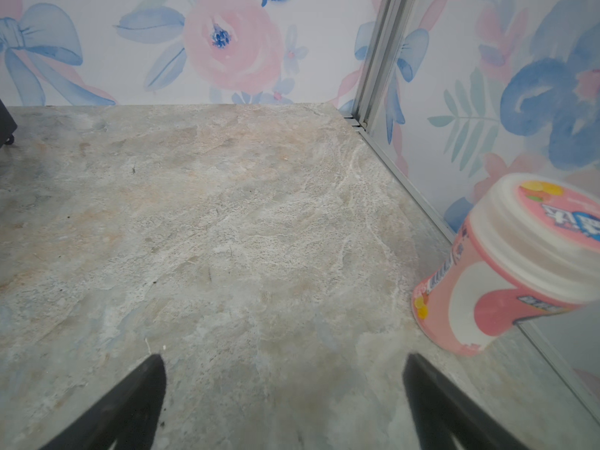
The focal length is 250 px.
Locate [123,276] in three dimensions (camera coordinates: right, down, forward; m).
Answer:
(-0.139, 0.038, 0.189)

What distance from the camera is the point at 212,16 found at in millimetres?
341

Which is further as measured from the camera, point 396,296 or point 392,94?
point 392,94

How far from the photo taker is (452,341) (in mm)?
183

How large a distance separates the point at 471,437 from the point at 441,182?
352 mm

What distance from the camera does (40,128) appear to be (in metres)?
0.296

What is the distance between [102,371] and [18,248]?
0.439 ft

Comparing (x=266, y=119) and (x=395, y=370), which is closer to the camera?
(x=395, y=370)

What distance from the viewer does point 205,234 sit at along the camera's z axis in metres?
0.228

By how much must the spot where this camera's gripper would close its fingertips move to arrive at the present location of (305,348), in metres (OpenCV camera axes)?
(0.010, 0.030, 0.083)

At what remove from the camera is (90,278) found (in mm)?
184

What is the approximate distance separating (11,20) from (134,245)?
1.084 feet

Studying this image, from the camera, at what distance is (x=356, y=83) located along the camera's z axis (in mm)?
467

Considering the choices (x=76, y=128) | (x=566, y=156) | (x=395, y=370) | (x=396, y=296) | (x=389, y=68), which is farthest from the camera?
(x=389, y=68)

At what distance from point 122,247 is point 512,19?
0.425 meters

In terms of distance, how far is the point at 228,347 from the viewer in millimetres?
169

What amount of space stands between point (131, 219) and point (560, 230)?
0.296 m

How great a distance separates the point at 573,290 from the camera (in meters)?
0.122

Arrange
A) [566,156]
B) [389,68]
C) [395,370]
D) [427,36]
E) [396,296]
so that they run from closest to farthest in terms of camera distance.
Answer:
[395,370] → [396,296] → [566,156] → [427,36] → [389,68]

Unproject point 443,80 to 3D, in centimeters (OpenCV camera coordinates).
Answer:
(18.8, -18.0, 34.7)

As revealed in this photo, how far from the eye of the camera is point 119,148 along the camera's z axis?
11.51 inches

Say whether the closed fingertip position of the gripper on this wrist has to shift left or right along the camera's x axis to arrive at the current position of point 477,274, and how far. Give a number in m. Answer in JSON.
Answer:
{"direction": "right", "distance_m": 0.107}

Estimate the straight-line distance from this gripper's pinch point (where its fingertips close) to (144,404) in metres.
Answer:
0.045

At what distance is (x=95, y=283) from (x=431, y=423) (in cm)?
22.2

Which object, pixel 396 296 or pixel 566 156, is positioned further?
pixel 566 156

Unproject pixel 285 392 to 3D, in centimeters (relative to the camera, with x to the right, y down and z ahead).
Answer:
(-1.0, 9.9, 15.8)

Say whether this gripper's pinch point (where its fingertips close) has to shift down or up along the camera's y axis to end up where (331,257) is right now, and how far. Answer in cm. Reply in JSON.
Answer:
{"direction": "up", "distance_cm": 2.3}
